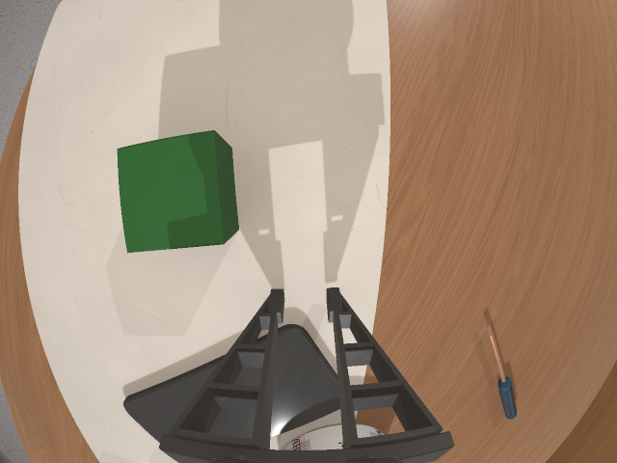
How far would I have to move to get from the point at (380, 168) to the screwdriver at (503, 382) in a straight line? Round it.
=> About 21 cm apart.
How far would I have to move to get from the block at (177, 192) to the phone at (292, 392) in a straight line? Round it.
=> About 13 cm apart.
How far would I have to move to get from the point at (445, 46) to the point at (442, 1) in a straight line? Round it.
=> About 4 cm apart.
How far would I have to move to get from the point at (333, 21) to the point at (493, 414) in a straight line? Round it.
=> About 35 cm apart.
